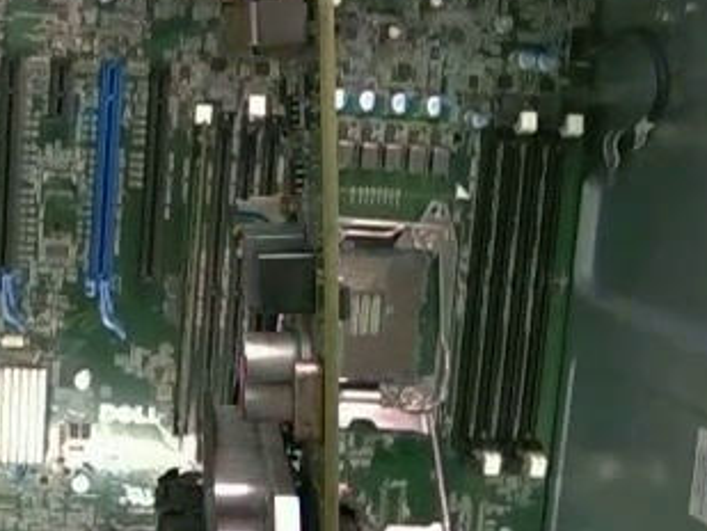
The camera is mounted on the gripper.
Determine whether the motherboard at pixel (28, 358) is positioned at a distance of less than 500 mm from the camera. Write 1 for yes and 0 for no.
1
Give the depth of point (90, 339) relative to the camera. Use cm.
around 37.6 cm
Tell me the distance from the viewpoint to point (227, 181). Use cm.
around 37.8 cm
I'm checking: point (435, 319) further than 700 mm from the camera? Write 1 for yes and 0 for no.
0
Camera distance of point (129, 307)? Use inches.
around 14.9 in
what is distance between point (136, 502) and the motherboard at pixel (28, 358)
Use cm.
around 7.9 cm
